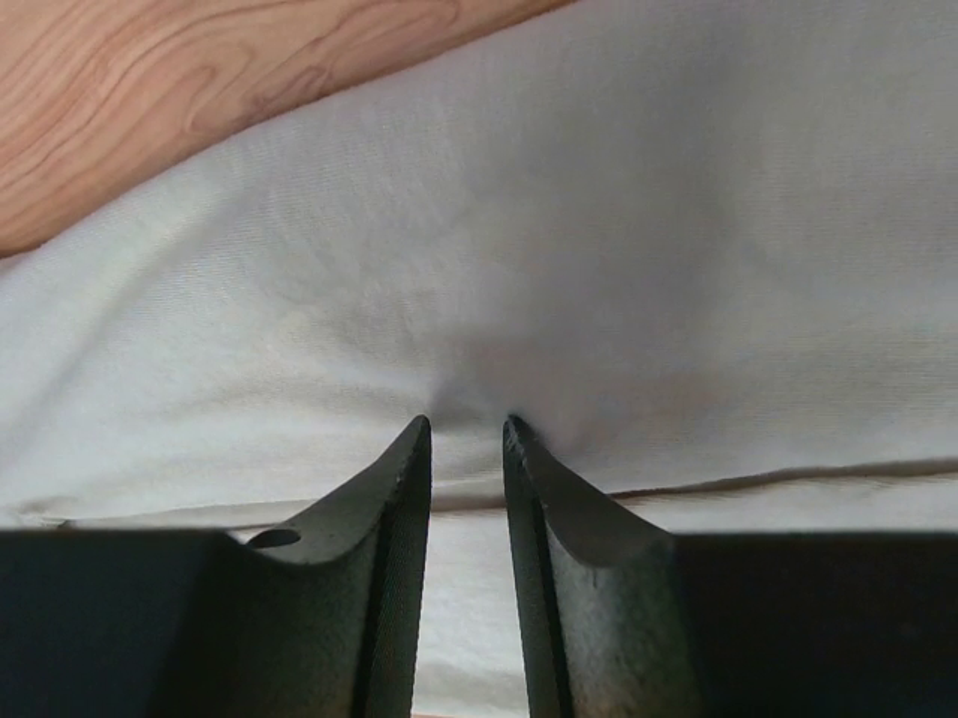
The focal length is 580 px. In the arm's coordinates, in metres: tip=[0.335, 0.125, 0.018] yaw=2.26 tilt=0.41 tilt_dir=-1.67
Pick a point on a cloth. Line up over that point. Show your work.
Cloth: at (650, 228)
Spot straight below the gripper: (472, 427)
Offset right in the image ≈ 0.036 m
Offset up in the image ≈ 0.059 m
Image right, in the arm's axes = (cos(yaw), sin(yaw)) = (cos(2.26), sin(2.26)) = (-0.636, 0.772)
Image up, in the arm's axes = (-sin(yaw), cos(yaw)) = (-0.772, -0.636)
Move = offset right × image right + offset up × image up = 0.036 × (-0.636, 0.772) + 0.059 × (-0.772, -0.636) = (-0.068, -0.010) m
New position = tip + move = (0.335, 0.125) + (-0.068, -0.010) = (0.267, 0.115) m
Distance to move = √((-0.068)² + (-0.010)²) = 0.069 m
Lined up already (within 0.02 m)? 0.069 ≥ 0.02, so no
